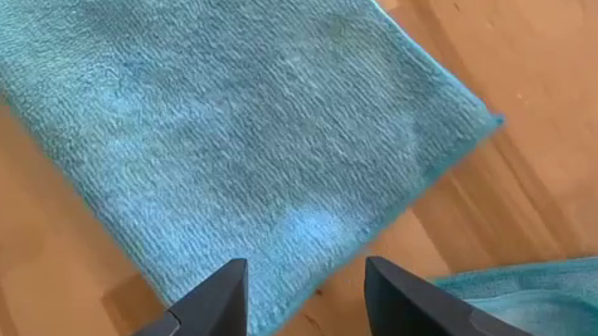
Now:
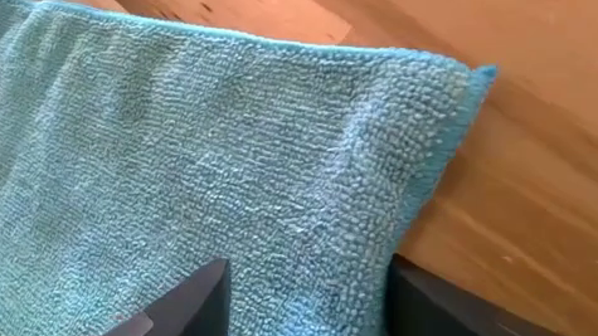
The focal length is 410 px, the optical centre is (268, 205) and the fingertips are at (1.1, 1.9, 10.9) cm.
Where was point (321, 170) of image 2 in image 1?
[372, 124]
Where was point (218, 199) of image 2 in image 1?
[290, 96]
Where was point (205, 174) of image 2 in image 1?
[289, 73]
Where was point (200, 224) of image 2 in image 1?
[269, 107]
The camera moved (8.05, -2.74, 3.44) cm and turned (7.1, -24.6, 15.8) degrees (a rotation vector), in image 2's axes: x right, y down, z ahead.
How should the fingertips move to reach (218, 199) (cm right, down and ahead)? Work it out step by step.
Same point in image 1: (290, 96)
Lens distortion: small
Without the rotation = (290, 96) rotated by (-7.1, 24.6, -15.8) degrees = (449, 113)
Disparity in x = 449 − 218 = 231 px
Pixels from centre = 449 − 268 = 181 px
Depth = (focal length × move right − pixels from centre × move ahead) / disparity = (410 × 8.05 − 181 × 3.44) / 231 = (3300.5 − 622.64) / 231 = 2677.86 / 231 = 11.6 cm
Right of the camera = (x − centre x) × depth / focal length = (218 − 268) × 11.6 / 410 = -1.4 cm
Down from the camera = (y − centre y) × depth / focal length = (199 − 205) × 11.6 / 410 = -0.2 cm
Offset = (right, down, depth) − fingertips = (-1.4, -0.2, 11.6) − (1.1, 1.9, 10.9) = (-2.5, -2.1, 0.7) cm
Is that point where the fingertips would close? maybe
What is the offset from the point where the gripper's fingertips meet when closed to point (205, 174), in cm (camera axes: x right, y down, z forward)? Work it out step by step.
Same point in image 1: (289, 73)
Lens distortion: small
Without the rotation = (289, 73) rotated by (-7.1, 24.6, -15.8) degrees = (440, 91)
Disparity in x = 440 − 205 = 235 px
Pixels from centre = 440 − 268 = 172 px
Depth = (focal length × move right − pixels from centre × move ahead) / disparity = (410 × 8.05 − 172 × 3.44) / 235 = (3300.5 − 591.68) / 235 = 2708.82 / 235 = 11.5 cm
Right of the camera = (x − centre x) × depth / focal length = (205 − 268) × 11.5 / 410 = -1.8 cm
Down from the camera = (y − centre y) × depth / focal length = (174 − 205) × 11.5 / 410 = -0.9 cm
Offset = (right, down, depth) − fingertips = (-1.8, -0.9, 11.5) − (1.1, 1.9, 10.9) = (-2.9, -2.8, 0.6) cm
Is that point where the fingertips would close? no
